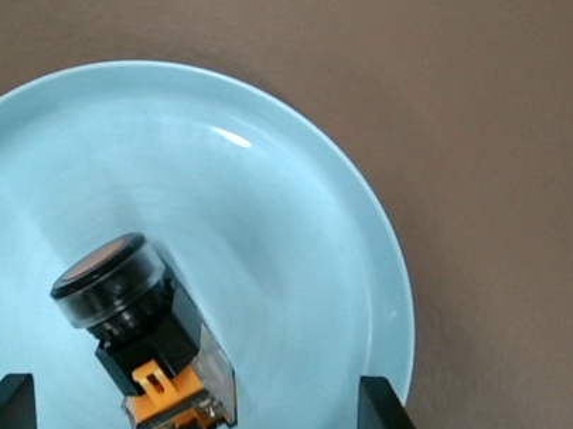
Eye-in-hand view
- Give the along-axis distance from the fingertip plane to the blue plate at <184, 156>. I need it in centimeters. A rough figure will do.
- 4 centimeters
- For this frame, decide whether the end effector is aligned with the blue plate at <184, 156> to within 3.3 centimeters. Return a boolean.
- False
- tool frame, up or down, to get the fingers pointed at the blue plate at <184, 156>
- Up
